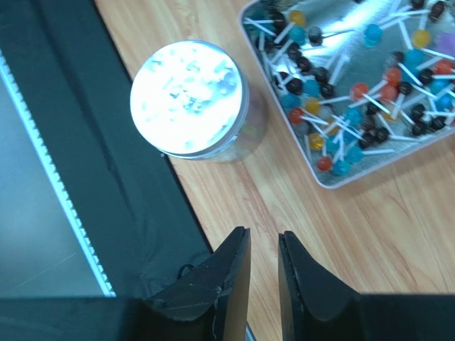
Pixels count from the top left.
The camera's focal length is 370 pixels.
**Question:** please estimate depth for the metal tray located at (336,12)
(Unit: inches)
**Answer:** Approximately 13.2 in.

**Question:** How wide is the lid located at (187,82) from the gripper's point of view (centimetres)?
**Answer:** Approximately 8.2 cm.

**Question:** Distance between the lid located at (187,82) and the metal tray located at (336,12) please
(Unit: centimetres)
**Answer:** Approximately 16.8 cm.

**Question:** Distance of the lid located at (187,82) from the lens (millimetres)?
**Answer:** Approximately 259 mm.

